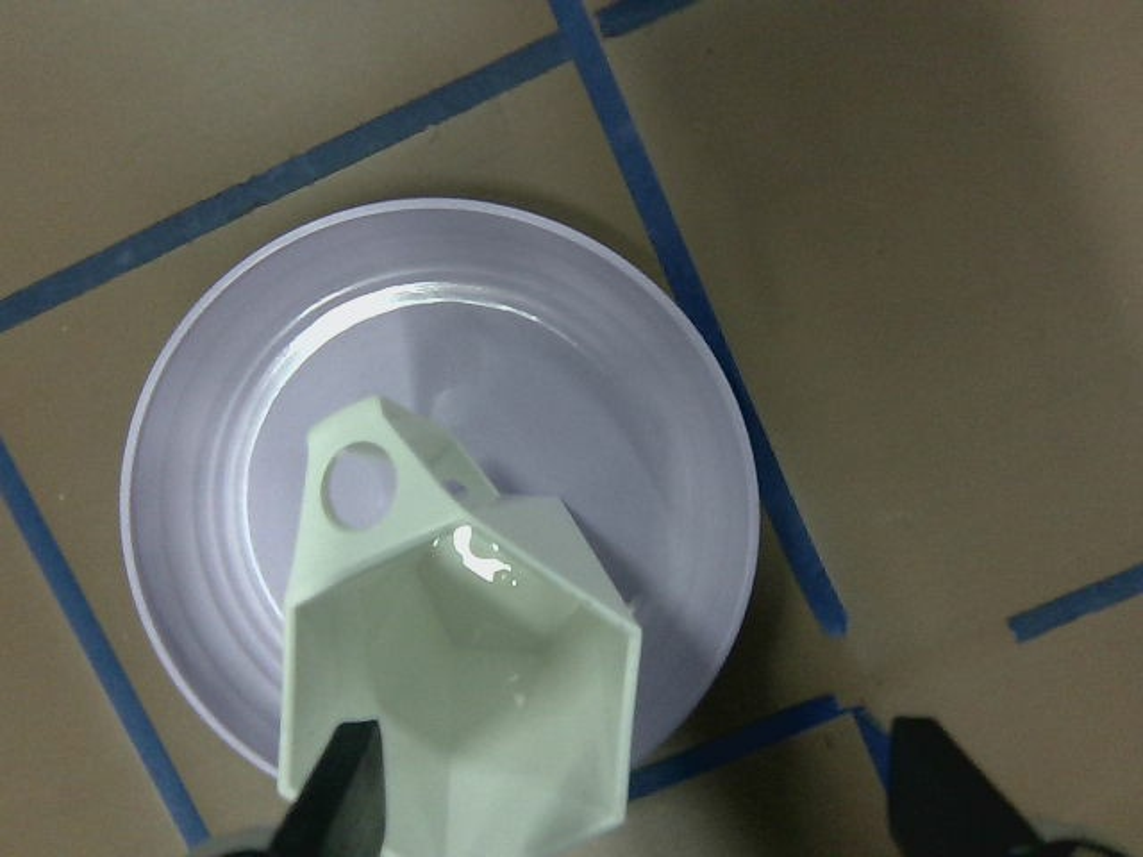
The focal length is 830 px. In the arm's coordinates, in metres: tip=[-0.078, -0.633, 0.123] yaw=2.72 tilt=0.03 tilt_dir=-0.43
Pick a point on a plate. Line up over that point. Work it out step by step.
Plate: pixel (590, 357)
Spot straight below the gripper: (634, 676)
Gap right in the picture: about -0.010 m
Gap up in the picture: about 0.070 m
Picture right, in the arm's axes = (cos(yaw), sin(yaw)) = (cos(2.72), sin(2.72)) = (-0.912, 0.409)
Picture up, in the arm's axes = (-sin(yaw), cos(yaw)) = (-0.409, -0.912)
Move = gap right * picture right + gap up * picture up = -0.010 * (-0.912, 0.409) + 0.070 * (-0.409, -0.912) = (-0.020, -0.068) m
New position = tip + move = (-0.078, -0.633) + (-0.020, -0.068) = (-0.098, -0.701) m
Distance to move = sqrt((-0.020)^2 + (-0.068)^2) = 0.071 m
Lined up before moving (within 0.02 m)? 0.071 >= 0.02, so no
